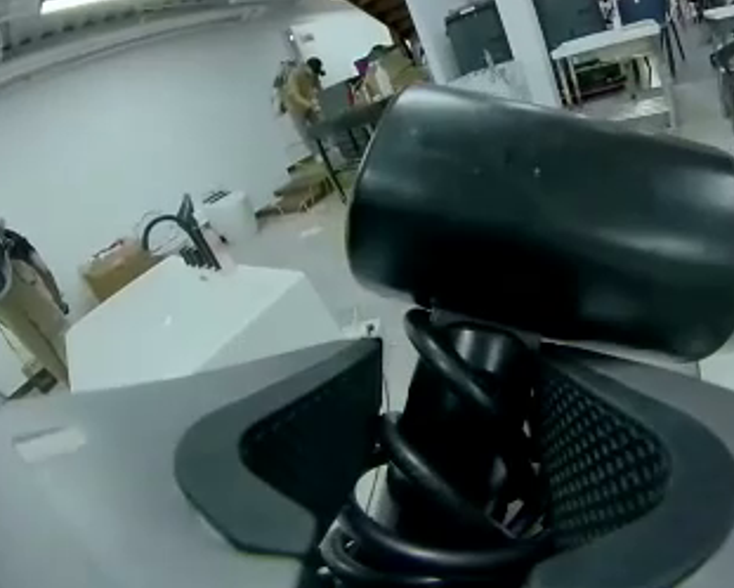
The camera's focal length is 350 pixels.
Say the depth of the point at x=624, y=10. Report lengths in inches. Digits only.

57.1

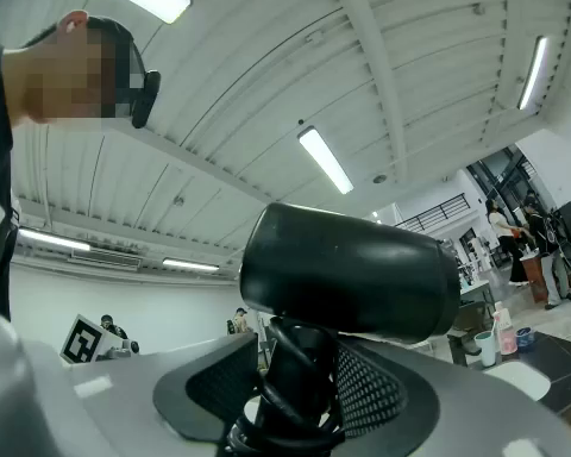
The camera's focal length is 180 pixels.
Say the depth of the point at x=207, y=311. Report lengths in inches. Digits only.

179.8

